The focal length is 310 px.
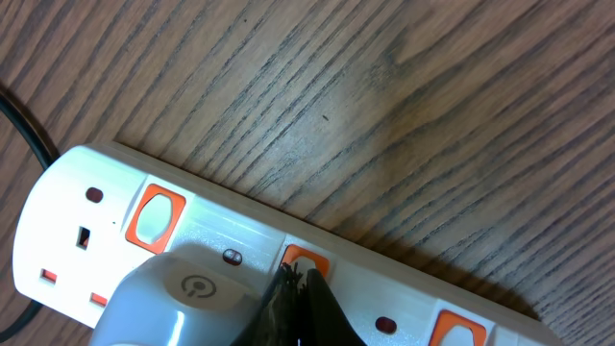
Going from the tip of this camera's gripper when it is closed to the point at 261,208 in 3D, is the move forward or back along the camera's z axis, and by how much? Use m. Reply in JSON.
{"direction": "forward", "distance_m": 0.029}

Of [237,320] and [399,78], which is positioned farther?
[399,78]

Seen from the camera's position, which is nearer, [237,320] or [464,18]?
[237,320]

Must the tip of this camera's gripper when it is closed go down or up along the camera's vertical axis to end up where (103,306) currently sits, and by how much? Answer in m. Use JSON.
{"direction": "down", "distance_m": 0.017}

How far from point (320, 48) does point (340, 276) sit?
3.32 inches

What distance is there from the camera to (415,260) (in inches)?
4.85

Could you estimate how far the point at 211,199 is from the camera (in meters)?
0.113

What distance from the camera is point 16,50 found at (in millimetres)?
139

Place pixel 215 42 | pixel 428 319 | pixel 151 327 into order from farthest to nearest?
1. pixel 215 42
2. pixel 428 319
3. pixel 151 327

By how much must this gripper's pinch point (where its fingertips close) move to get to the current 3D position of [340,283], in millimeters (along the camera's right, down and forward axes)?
(13, 4, 12)

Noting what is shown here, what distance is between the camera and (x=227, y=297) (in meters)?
0.087

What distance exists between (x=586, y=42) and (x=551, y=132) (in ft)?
0.101

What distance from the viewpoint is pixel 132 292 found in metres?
0.084

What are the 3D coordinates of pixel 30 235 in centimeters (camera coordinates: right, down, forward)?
(-10.5, 2.5, 11.8)

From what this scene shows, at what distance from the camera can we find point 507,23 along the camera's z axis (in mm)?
107

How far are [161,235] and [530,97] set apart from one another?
139 mm

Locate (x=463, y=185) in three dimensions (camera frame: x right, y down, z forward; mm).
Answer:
(60, 5, 117)

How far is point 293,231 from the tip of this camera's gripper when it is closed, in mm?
23

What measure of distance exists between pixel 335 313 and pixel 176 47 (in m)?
0.118

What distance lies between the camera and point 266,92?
0.123 metres

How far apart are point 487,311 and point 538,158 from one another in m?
0.058

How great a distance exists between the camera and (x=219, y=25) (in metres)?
0.124

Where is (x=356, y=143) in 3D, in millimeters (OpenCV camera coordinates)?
(20, -11, 121)

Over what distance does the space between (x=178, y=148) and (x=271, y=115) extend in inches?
1.69

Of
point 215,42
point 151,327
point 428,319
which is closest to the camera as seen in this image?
point 151,327

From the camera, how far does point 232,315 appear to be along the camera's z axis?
0.082m

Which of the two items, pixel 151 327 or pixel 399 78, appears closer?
pixel 151 327
